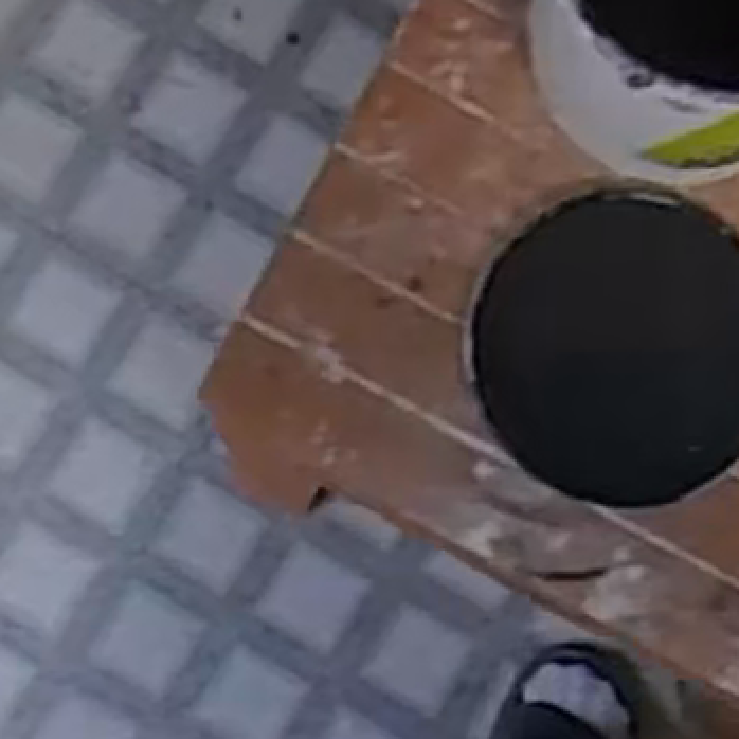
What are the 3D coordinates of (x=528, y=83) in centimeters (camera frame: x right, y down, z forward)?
(9.1, -16.3, 97.1)

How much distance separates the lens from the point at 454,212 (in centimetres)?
96.9

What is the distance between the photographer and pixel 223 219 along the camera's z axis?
1423 mm

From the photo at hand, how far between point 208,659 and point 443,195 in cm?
55.7

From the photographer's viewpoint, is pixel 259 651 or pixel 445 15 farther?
pixel 259 651

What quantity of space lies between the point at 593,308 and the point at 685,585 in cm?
16.6

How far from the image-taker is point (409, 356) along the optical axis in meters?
0.955

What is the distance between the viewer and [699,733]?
4.451ft

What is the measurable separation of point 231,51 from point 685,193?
597 millimetres

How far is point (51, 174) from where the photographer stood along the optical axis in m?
1.443

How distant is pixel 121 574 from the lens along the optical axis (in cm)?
139.4

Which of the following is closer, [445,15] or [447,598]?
[445,15]

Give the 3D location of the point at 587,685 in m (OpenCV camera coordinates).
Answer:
(0.174, 0.252, 1.323)

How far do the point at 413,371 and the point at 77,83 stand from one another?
0.617 m

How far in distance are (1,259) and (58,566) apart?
0.259 m

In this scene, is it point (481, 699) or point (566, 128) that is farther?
point (481, 699)

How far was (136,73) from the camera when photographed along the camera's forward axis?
145.3 centimetres

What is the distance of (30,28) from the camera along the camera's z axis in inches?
57.65

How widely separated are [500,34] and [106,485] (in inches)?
23.33

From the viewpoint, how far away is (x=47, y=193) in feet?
4.720

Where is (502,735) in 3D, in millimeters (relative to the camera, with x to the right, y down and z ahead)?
(108, 298, 1349)
